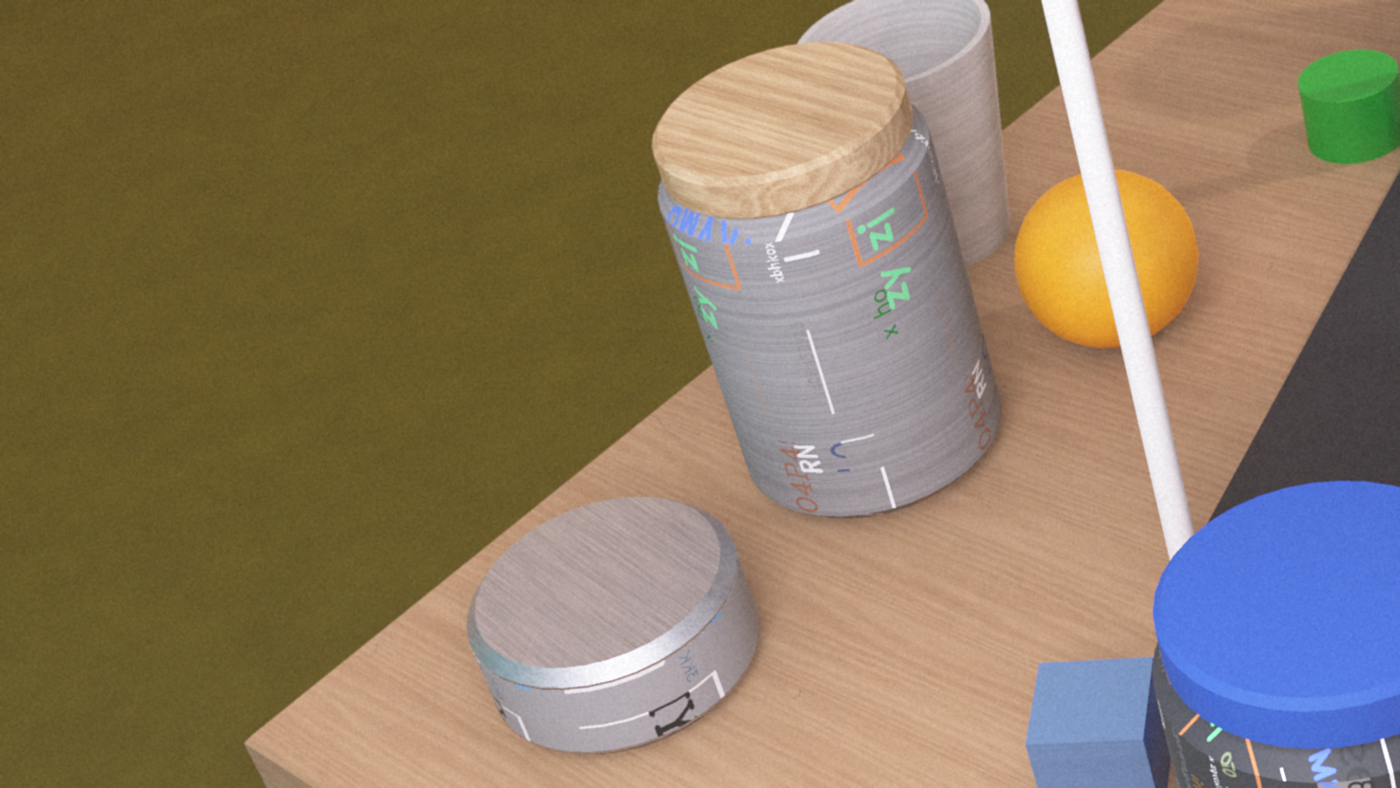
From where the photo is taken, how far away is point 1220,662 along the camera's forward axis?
1.892ft

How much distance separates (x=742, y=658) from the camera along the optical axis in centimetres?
79.3

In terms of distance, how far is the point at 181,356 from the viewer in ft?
8.12

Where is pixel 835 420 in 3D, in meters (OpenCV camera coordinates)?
(0.041, 0.008, 0.816)

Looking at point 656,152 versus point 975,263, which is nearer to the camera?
point 656,152

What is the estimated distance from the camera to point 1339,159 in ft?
3.05

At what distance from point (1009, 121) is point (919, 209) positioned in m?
1.64

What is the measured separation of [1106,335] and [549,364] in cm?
145.6

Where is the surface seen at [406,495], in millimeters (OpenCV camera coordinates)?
(-242, 84, 2193)

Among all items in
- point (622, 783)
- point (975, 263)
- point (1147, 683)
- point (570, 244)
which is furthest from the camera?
point (570, 244)

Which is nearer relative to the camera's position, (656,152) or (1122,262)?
(1122,262)

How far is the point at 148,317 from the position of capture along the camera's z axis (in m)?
2.55

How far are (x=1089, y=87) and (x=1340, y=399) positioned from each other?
181 millimetres

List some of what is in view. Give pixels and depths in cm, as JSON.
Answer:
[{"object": "jar", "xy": [827, 279], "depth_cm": 78.7}, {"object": "can", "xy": [614, 625], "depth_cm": 78.0}]

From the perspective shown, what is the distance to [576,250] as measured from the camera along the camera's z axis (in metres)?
2.43

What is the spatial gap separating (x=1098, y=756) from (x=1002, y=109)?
5.817ft

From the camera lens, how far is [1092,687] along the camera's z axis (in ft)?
2.33

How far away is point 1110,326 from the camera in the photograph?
0.86m
